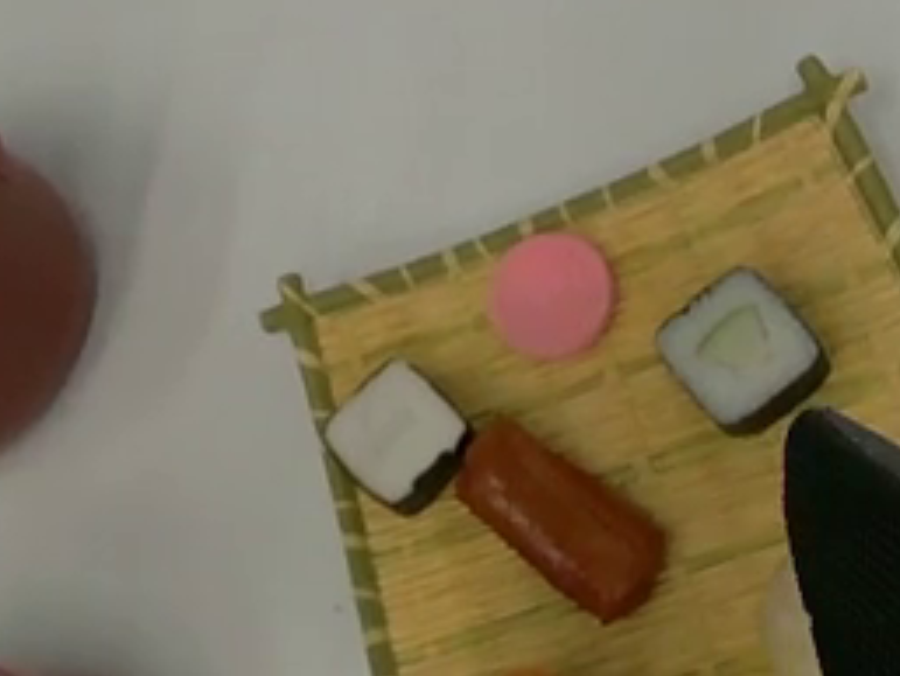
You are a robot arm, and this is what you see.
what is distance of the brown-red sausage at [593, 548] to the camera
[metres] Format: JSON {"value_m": 0.427}
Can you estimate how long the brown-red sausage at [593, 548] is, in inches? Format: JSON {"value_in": 2.8}
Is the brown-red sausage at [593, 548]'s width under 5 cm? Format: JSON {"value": true}
